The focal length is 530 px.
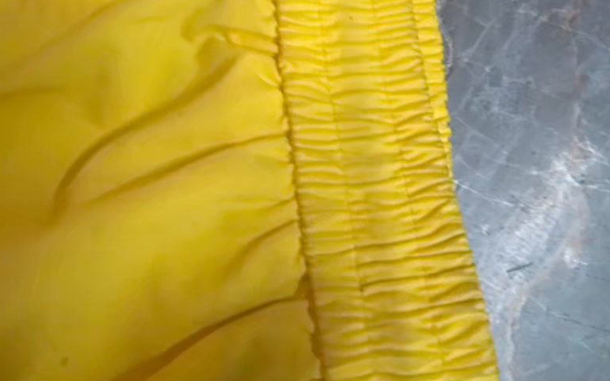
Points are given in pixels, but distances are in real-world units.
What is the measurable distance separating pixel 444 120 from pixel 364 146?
38mm

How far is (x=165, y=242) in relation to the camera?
16.0 cm

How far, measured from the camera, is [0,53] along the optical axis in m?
0.167

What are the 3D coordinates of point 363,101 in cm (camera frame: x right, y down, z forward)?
(1.8, -2.6, 16.2)

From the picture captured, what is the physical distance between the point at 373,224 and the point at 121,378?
0.280 feet

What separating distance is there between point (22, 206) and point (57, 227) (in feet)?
0.047

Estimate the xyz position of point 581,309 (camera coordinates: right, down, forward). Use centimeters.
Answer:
(9.6, 3.8, 19.4)

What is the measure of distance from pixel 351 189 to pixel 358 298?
0.096 feet

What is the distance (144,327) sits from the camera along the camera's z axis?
162 mm

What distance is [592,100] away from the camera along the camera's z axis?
0.643 ft

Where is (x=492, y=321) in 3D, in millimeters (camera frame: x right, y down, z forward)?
(65, 42, 192)

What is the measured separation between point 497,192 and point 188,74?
4.51 inches

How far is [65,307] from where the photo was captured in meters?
0.160

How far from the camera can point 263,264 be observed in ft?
0.522

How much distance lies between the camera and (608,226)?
0.640 feet

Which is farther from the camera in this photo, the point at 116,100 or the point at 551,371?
the point at 551,371

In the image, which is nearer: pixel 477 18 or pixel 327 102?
pixel 327 102

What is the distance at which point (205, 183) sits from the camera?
0.158 m

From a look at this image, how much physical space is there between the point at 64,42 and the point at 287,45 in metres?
0.072

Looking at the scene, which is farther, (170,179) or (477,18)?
(477,18)

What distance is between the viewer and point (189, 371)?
0.516 ft
